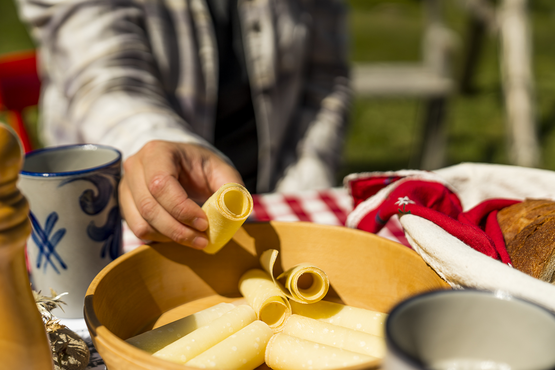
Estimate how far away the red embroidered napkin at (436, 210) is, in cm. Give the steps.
Edge pixels: (350, 190), (498, 225)
Physical span: about 17.2 cm
Span in pixels = sqrt((498 - 350)^2 + (225 - 190)^2) = 152 px
Focal length: about 430 px
Depth = focal length * physical span / span in pixels = 430 * 17.2 / 152 = 48.7 cm
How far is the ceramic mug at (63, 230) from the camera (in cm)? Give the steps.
Edge pixels: (69, 144), (71, 318)
Physical span: about 18.4 cm
Span in pixels = sqrt((71 - 69)^2 + (318 - 144)^2) = 174 px
Depth = focal length * physical span / span in pixels = 430 * 18.4 / 174 = 45.5 cm
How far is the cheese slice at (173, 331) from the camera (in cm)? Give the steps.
Edge pixels: (132, 345), (234, 305)
Physical span: about 9.3 cm
Span in pixels = sqrt((234 - 132)^2 + (345 - 305)^2) = 110 px
Depth = focal length * physical span / span in pixels = 430 * 9.3 / 110 = 36.4 cm
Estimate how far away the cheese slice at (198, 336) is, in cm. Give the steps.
Edge pixels: (164, 359), (253, 309)
Physical span: about 8.3 cm
Span in pixels = sqrt((253 - 164)^2 + (359 - 309)^2) = 102 px
Depth = focal length * physical span / span in pixels = 430 * 8.3 / 102 = 35.0 cm
